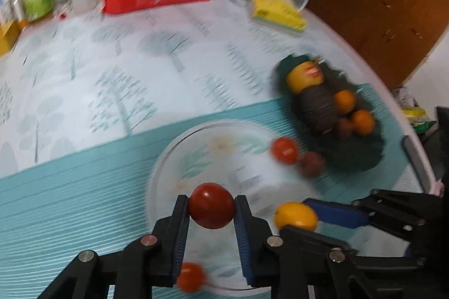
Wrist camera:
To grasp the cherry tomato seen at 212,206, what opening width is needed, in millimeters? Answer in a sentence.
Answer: Width-wise, the cherry tomato seen at 212,206 comes in at 28 mm.
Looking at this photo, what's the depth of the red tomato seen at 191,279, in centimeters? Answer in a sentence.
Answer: The z-distance from the camera to the red tomato seen at 191,279 is 15.0 cm.
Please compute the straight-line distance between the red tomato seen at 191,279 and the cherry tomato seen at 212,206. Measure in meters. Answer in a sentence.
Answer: The direct distance between the red tomato seen at 191,279 and the cherry tomato seen at 212,206 works out to 0.089 m.
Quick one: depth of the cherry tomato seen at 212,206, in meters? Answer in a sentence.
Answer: The cherry tomato seen at 212,206 appears at a camera distance of 0.111 m.
